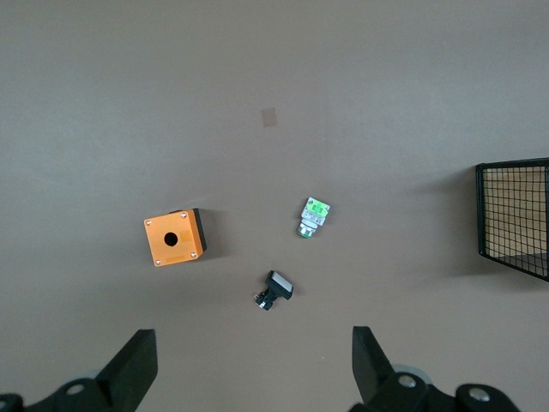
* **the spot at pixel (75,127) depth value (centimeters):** 56.4
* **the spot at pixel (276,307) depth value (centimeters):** 58.8
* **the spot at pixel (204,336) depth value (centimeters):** 59.6
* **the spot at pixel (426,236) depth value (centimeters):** 56.9
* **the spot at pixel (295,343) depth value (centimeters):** 59.4
